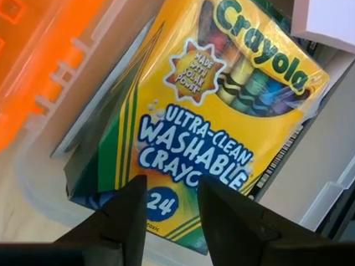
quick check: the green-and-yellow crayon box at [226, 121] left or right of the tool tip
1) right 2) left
1
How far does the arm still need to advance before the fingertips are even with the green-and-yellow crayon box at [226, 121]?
5 mm
